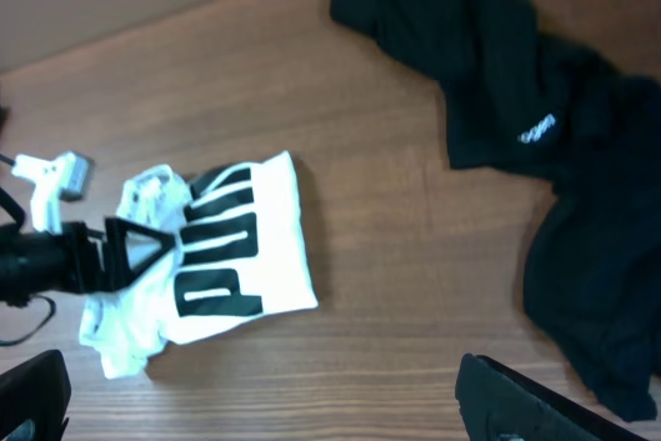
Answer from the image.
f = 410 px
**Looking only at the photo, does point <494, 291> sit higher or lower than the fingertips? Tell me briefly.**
In the photo, point <494, 291> appears higher than the fingertips.

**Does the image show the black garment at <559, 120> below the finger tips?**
No.

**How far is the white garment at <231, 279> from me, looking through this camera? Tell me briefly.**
Close to 15.2 inches.

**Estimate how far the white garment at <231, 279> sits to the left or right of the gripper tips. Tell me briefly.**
1.5 inches to the left, roughly.

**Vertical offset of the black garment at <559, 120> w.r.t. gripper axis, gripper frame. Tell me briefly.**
Just 0.4 inches up.

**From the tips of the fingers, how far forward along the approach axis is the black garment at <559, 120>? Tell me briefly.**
Around 10.5 inches forward.

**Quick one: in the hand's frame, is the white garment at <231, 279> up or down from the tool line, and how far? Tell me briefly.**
You'd move 5.4 inches down.

